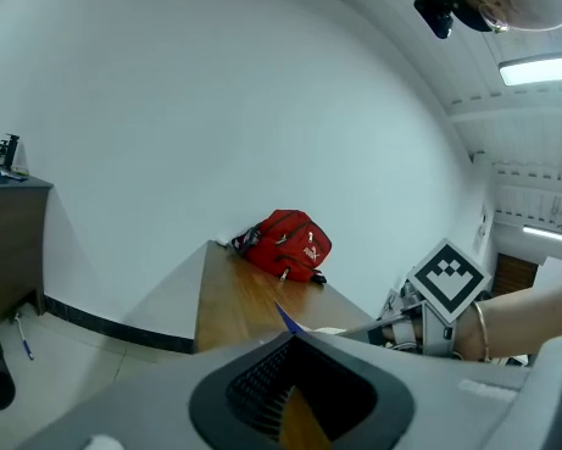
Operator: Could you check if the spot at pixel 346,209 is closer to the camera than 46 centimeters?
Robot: no
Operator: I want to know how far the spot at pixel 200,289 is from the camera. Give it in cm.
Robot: about 39.5 centimeters
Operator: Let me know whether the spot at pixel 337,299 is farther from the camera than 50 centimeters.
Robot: yes
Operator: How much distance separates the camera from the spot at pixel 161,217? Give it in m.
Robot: about 0.794 meters
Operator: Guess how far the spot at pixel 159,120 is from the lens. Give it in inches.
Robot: about 28.6 inches
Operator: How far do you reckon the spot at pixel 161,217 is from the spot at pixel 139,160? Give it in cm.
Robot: about 28.9 centimeters
